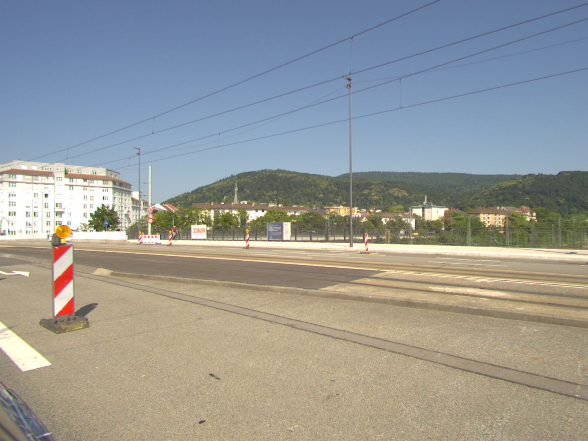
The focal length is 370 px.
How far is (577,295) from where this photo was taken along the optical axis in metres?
6.41

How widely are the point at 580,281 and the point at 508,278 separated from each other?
137 centimetres

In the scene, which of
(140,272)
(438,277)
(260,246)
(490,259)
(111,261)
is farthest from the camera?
(260,246)

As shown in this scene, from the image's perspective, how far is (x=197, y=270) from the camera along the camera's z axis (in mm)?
11104

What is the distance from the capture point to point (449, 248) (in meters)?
24.2

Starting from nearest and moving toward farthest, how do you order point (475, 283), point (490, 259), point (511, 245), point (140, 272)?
point (475, 283), point (140, 272), point (490, 259), point (511, 245)

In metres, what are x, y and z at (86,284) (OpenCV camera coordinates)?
(-5.26, 1.58, 9.58)

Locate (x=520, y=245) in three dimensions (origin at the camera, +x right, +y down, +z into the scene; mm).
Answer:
(14591, 1574, 23343)

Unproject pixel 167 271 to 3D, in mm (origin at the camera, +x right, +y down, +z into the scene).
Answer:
(-3626, 1429, 10757)

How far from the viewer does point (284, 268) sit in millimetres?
11066

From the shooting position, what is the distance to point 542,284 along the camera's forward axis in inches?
288

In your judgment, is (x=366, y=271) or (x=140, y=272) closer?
(x=366, y=271)

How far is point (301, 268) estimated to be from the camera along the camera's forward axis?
10867 millimetres

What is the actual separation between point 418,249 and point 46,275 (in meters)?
20.5

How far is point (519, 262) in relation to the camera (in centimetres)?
1590

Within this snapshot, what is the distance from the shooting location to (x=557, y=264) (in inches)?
583

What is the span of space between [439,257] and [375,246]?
383 inches

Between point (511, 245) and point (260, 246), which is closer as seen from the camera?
point (511, 245)

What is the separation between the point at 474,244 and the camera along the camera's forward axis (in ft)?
82.4

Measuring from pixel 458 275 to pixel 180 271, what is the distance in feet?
24.6

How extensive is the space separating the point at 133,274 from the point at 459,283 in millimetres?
8349

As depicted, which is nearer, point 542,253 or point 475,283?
point 475,283

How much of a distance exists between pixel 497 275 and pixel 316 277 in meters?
4.58
